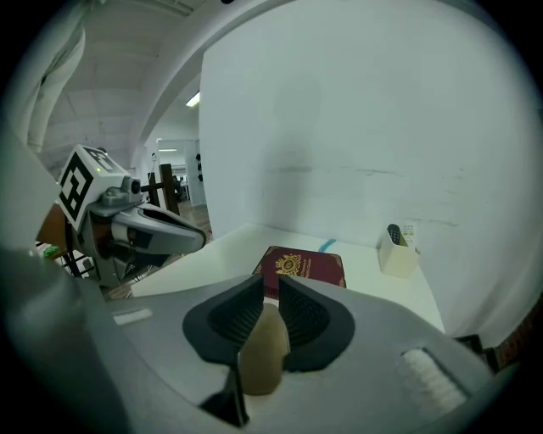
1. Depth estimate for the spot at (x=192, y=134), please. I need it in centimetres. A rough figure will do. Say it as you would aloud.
three hundred twenty-eight centimetres
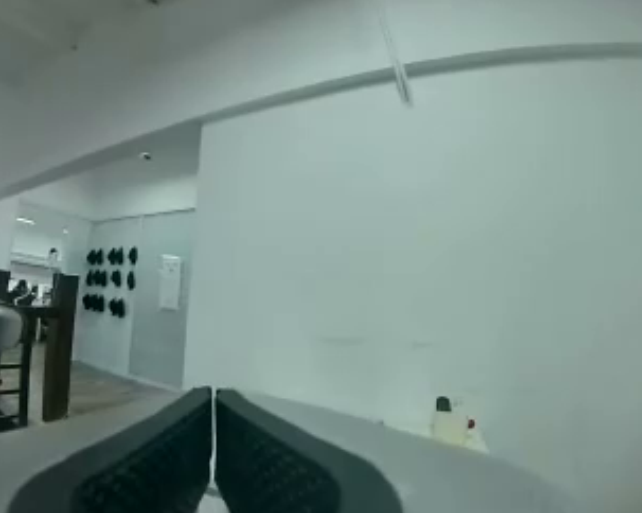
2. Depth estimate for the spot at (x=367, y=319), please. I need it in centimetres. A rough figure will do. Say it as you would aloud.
one hundred twenty centimetres
